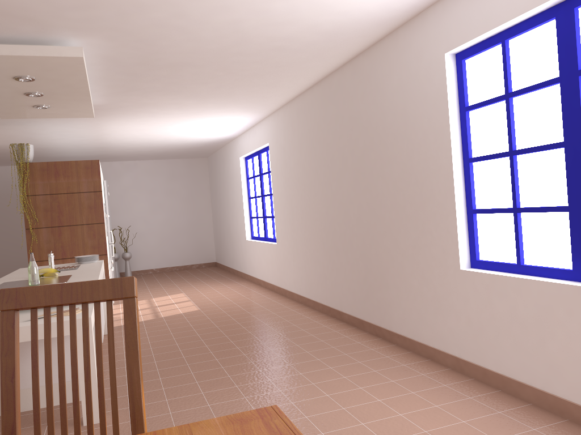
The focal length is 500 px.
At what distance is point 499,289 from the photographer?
119 inches

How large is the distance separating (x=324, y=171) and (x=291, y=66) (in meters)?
1.20

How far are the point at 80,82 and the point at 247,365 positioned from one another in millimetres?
2644

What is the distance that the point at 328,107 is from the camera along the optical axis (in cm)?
510

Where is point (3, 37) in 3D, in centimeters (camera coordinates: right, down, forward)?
(-192, -121, 337)

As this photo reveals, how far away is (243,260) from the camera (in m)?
9.06

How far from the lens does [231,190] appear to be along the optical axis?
9507mm

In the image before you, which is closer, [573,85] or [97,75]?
[573,85]

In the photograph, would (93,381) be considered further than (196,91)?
No

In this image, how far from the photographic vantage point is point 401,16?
3.55m

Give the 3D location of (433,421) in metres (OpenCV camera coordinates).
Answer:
(0.77, 1.10, 2.71)

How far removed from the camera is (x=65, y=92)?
4.34m

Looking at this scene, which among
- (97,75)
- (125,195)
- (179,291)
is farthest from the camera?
(125,195)

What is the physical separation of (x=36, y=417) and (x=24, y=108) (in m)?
4.34

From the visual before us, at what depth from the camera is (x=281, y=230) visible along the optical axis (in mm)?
6841

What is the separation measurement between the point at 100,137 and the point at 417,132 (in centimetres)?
555

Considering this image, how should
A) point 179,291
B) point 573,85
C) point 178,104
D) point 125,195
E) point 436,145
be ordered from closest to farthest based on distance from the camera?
1. point 573,85
2. point 436,145
3. point 178,104
4. point 179,291
5. point 125,195

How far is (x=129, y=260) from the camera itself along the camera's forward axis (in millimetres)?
10926

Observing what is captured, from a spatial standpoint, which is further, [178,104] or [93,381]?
[178,104]

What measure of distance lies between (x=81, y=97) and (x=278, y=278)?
3.67 m

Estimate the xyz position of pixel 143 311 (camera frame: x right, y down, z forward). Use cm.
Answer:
(-192, 123, 658)

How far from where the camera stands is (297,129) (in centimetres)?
596

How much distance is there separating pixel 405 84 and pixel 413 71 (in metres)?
0.13
